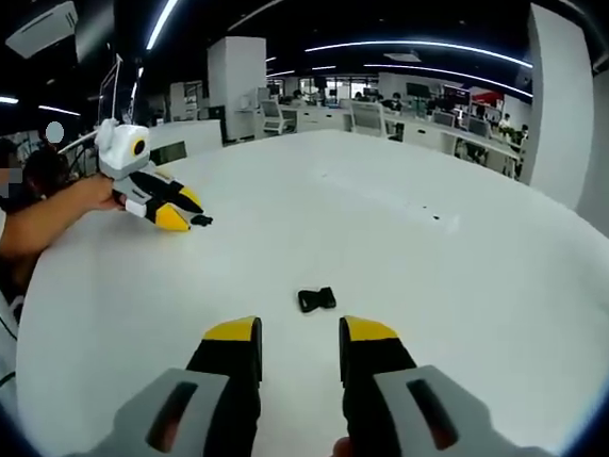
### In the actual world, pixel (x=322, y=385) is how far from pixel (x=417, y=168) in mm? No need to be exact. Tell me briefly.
Looks like 524 millimetres.

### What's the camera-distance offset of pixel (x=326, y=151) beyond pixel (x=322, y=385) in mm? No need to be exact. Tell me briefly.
Estimated 491 millimetres.

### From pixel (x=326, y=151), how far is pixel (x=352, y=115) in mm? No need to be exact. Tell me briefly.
1888 millimetres

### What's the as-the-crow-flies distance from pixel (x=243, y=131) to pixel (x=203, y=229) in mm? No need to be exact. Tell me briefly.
Somewhere around 4454 millimetres.

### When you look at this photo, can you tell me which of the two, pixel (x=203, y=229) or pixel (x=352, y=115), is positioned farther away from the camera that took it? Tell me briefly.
Pixel (x=352, y=115) is more distant.

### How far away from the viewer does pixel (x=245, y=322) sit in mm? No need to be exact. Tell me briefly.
Around 100 millimetres.

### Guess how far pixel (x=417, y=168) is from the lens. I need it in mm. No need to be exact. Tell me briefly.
It's about 497 millimetres away.

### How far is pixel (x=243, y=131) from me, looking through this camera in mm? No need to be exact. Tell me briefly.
Pixel (x=243, y=131) sits about 4136 millimetres away.

